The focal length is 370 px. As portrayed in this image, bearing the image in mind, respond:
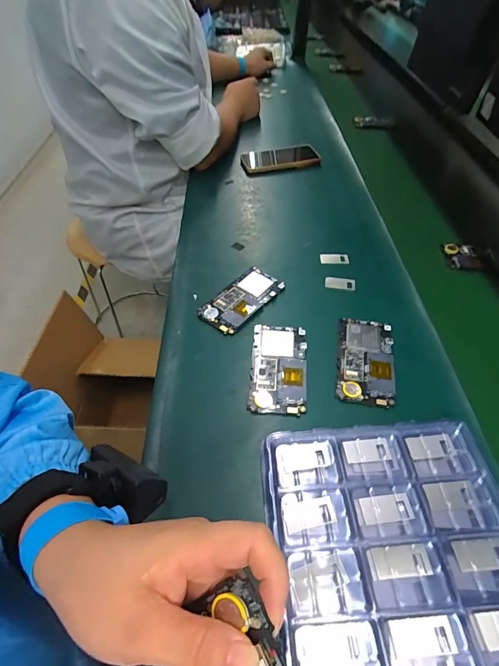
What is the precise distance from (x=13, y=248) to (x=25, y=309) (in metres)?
0.27

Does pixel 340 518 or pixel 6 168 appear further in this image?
pixel 6 168

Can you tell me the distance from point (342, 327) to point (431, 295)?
21.6cm

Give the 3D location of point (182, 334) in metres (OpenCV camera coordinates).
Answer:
(-0.091, 0.002, 0.493)

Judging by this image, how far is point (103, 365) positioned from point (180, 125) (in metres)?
0.50

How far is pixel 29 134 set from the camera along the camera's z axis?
3.762 feet

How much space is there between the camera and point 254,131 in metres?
0.93

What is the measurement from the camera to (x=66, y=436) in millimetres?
285

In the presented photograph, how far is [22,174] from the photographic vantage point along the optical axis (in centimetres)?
132.8

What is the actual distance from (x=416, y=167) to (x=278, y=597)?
1.35 meters

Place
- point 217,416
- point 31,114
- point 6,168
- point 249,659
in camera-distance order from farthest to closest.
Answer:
1. point 6,168
2. point 31,114
3. point 217,416
4. point 249,659

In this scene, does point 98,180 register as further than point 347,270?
Yes

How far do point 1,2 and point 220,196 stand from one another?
52.9 centimetres

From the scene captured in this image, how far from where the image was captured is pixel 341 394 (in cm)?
41.8

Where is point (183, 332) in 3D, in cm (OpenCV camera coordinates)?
(-8.9, -0.1, 49.6)

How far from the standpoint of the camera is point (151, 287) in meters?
1.53

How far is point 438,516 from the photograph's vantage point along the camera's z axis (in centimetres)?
31.9

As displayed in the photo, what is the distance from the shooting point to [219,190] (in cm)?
73.7

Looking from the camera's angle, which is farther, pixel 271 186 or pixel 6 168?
pixel 6 168

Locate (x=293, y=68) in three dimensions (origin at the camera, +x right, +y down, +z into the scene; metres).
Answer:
(0.146, -0.877, 1.217)

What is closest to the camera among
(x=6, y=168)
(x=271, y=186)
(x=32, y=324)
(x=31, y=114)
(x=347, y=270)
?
(x=347, y=270)

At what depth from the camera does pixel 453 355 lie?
60.2 cm

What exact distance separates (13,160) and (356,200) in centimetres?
125.7
